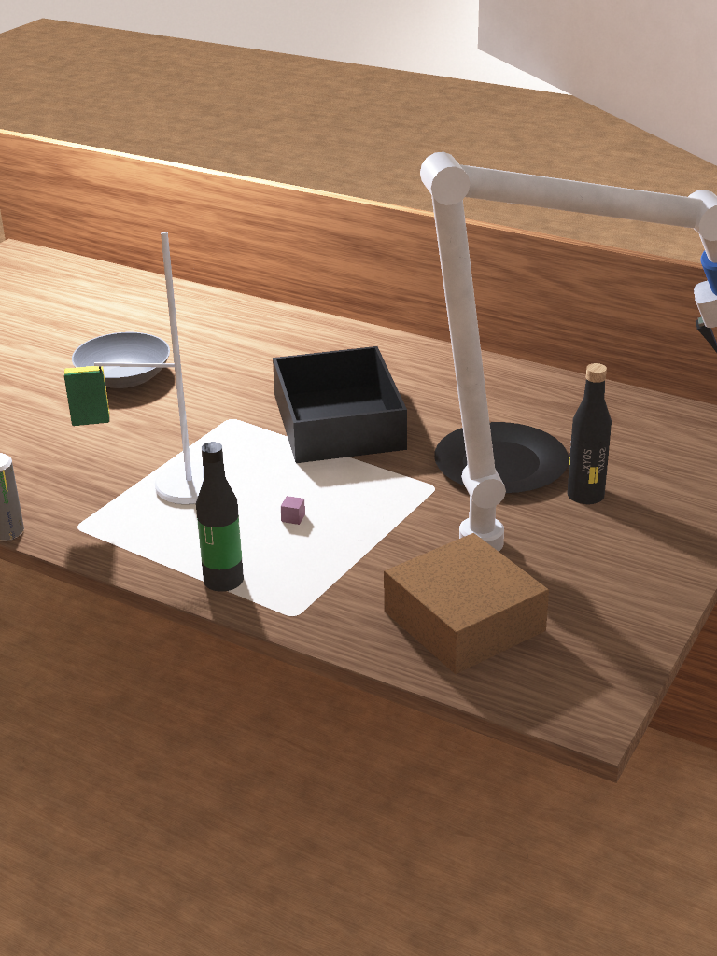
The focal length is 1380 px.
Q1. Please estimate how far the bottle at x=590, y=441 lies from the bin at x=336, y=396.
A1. About 0.55 metres

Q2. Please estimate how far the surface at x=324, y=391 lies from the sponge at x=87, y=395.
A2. About 0.52 metres

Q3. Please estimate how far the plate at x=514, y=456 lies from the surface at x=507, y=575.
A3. About 0.43 metres

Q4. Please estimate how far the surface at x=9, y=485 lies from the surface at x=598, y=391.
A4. About 0.91 metres

